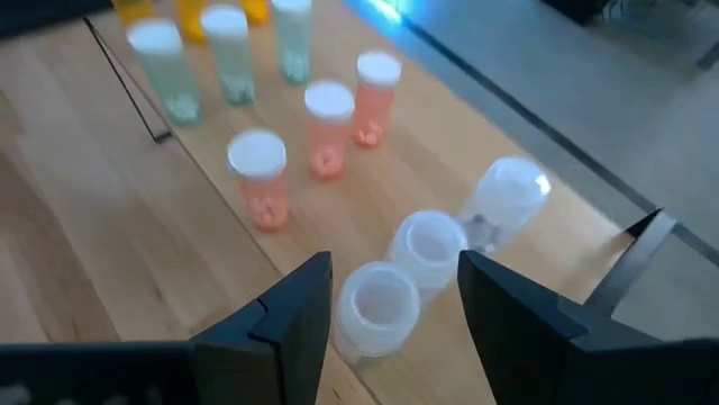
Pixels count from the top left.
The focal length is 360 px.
Query: The small pink-red medicine bottle at column 328, row 96 is on the left or the right of the end effector? Format: JSON
Result: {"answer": "left"}
Query: Need the left-right offset of the pink bottle at column 378, row 65 wrt the fingertips. [centimetres] Format: JSON Count right as positive.
Result: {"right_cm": -0.4}
Query: Depth to the pink bottle at column 378, row 65, please. [centimetres] Format: JSON
Result: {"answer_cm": 21.3}
Query: Along the line the hand is pointing, how far ahead of the fingertips does the small pink-red medicine bottle at column 328, row 96 lie (centimetres)? Format: JSON
Result: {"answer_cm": 10.7}
